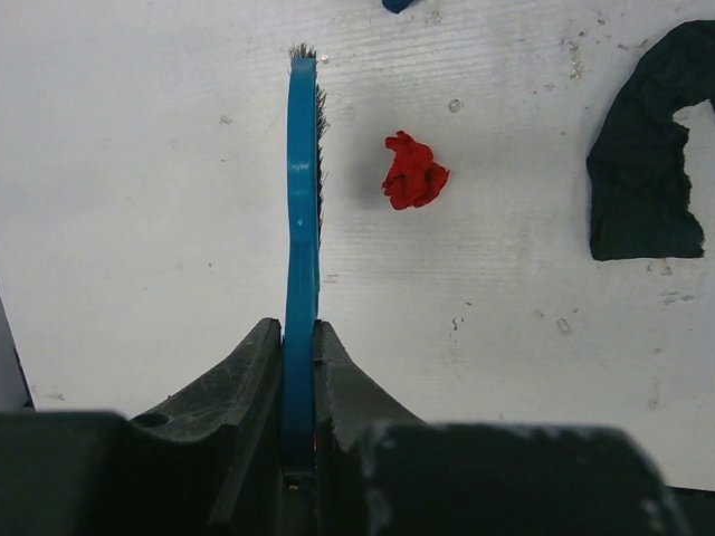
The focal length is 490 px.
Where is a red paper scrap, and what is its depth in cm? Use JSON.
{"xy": [415, 171], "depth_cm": 25.9}
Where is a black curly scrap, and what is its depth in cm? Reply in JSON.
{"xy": [659, 145], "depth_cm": 22.9}
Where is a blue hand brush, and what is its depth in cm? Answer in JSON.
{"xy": [302, 190], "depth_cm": 13.1}
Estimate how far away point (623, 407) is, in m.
0.294
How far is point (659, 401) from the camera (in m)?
0.287
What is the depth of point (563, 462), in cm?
3.2
